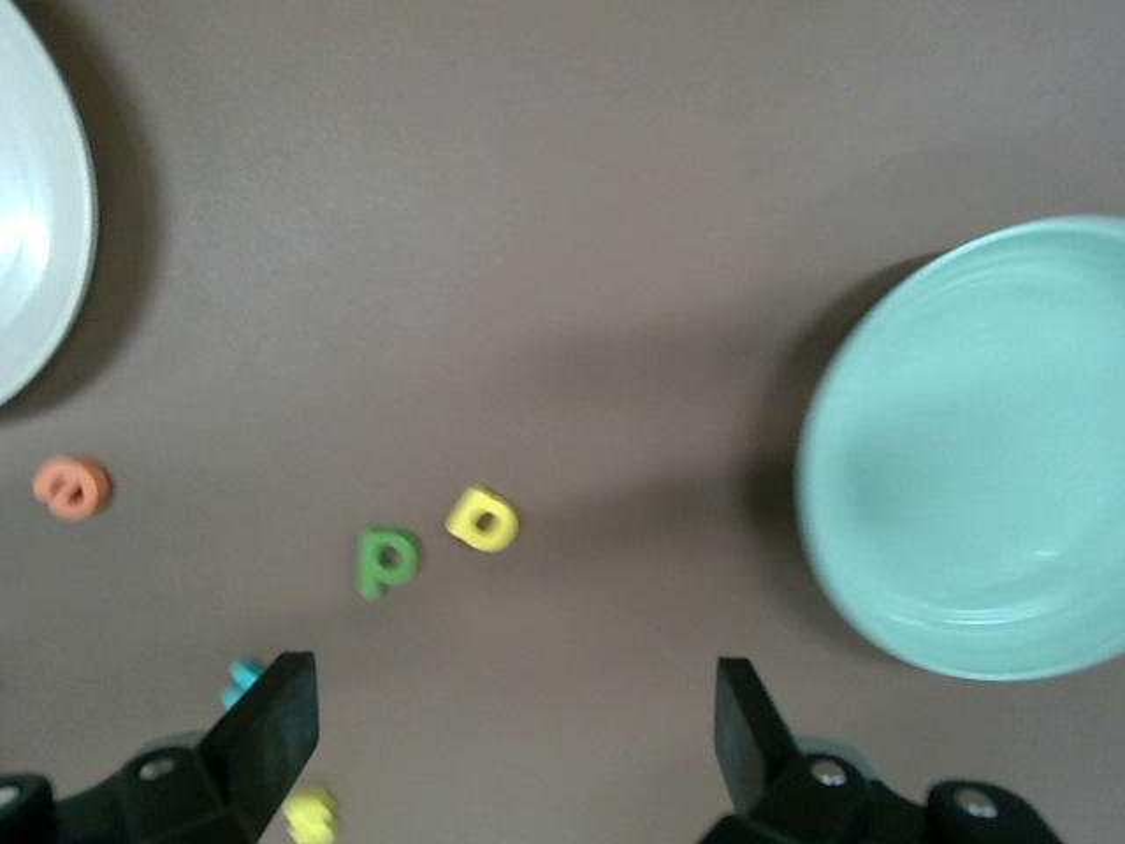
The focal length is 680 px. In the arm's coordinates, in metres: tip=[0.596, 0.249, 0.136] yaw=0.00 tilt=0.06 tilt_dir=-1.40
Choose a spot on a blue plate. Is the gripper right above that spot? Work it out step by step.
Blue plate: pixel (962, 456)
Spot straight below the gripper: (536, 502)
Error right in the picture ≈ 0.190 m
Error up in the picture ≈ 0.018 m
Picture right, in the arm's axes = (cos(yaw), sin(yaw)) = (cos(0.00), sin(0.00)) = (1.000, 0.000)
Picture up, in the arm's axes = (-sin(yaw), cos(yaw)) = (0.000, 1.000)
Move = error right × picture right + error up × picture up = 0.190 × (1.000, 0.000) + 0.018 × (0.000, 1.000) = (0.190, 0.018) m
New position = tip + move = (0.596, 0.249) + (0.190, 0.018) = (0.786, 0.267) m
Length of the move = √(0.190² + 0.018²) = 0.191 m
Lined up (within 0.02 m)? 0.191 ≥ 0.02, so no
